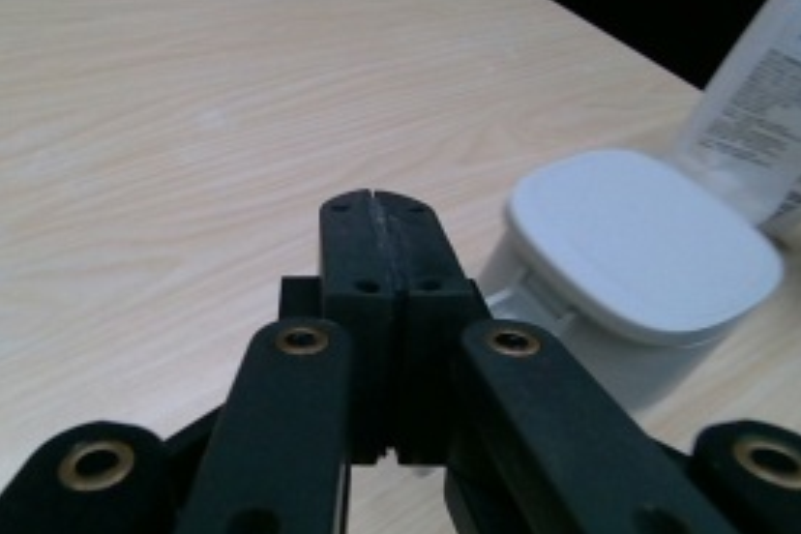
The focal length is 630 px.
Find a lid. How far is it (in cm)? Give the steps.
Pixel: (645, 251)
Edge pixels: (540, 169), (733, 319)
Apparent size = √((733 − 540)² + (319 − 169)²) = 244 px
True size ≈ 7.2 cm
Distance = focal length × true size ÷ apparent size = 630 × 7.2 ÷ 244 = 18.6 cm
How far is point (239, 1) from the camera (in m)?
0.522
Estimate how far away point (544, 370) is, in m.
0.071
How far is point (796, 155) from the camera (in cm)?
35.9
